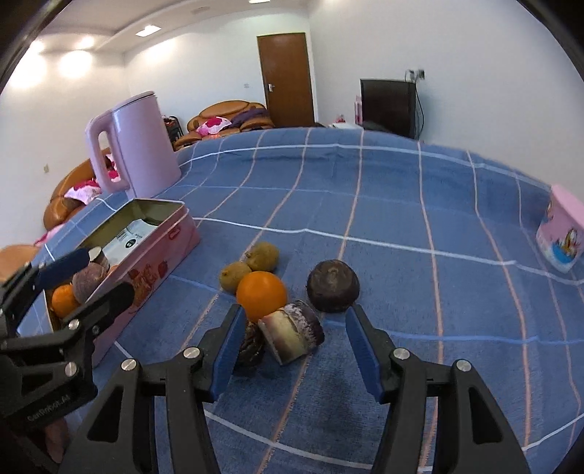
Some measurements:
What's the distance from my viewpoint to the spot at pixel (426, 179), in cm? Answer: ~26.2 cm
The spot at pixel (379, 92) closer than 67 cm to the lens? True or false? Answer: false
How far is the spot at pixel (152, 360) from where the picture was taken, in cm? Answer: ~13.3 cm
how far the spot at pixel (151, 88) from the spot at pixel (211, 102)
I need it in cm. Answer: ~131.8 cm
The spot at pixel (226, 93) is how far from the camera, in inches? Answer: ~124.7 in
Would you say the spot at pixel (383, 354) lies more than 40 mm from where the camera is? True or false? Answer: true
